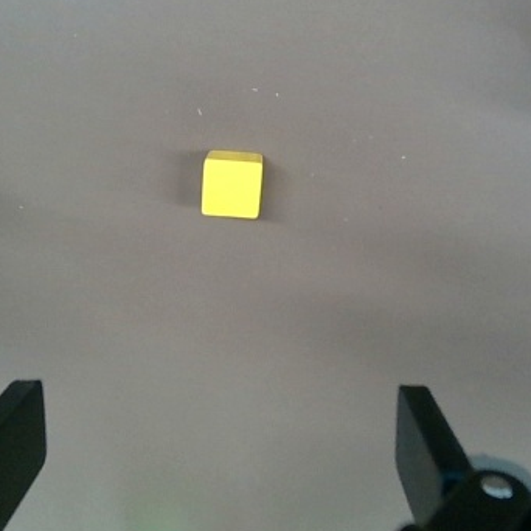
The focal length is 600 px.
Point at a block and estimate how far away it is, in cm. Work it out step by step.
Pixel: (232, 185)
Opposite edges: (229, 218), (234, 151)
Apparent span = √((234 - 229)² + (218 - 151)²) = 67 px
True span ≈ 5.8 cm
Depth = focal length × true span / apparent span = 600 × 5.8 / 67 = 51.9 cm
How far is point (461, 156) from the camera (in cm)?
56.2
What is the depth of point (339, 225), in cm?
57.6
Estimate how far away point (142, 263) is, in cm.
58.4
